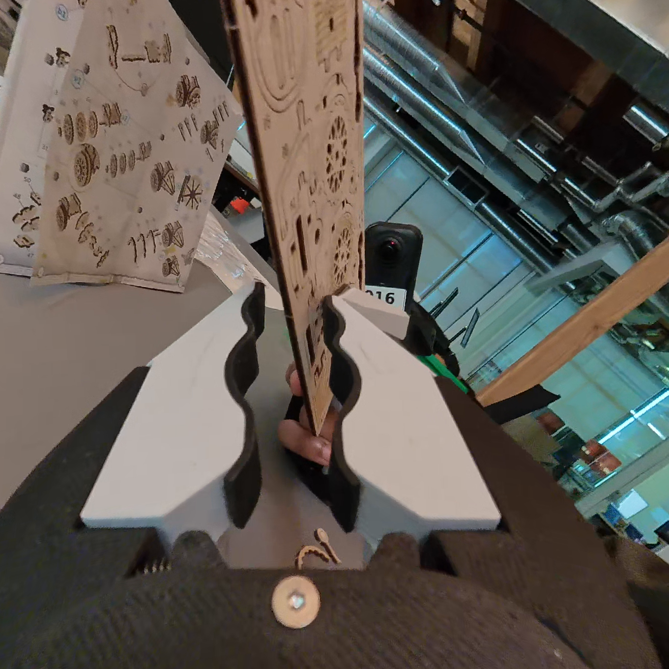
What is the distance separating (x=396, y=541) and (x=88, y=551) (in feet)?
0.15

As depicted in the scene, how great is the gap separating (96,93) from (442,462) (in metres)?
0.23

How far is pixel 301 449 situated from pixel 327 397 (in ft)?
0.26

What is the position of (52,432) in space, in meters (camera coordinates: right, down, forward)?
(-0.111, 0.038, 0.146)

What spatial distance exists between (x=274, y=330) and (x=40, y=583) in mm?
423

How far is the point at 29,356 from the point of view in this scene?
16.3 centimetres

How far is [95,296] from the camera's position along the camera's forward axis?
236 mm

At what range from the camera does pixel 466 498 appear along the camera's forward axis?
69 millimetres

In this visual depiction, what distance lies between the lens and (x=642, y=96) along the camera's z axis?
8.404 feet

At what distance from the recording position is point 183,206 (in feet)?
0.99

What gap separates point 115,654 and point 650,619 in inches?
15.40

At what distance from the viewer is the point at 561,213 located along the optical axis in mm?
5026

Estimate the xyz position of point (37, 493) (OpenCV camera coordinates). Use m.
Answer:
(-0.051, 0.027, 0.063)

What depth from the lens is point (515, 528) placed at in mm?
66

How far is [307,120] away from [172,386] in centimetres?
7.9

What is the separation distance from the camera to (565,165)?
4.32 metres

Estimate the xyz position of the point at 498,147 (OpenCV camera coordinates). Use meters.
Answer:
(1.842, -2.139, 4.699)

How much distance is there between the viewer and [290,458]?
0.910ft
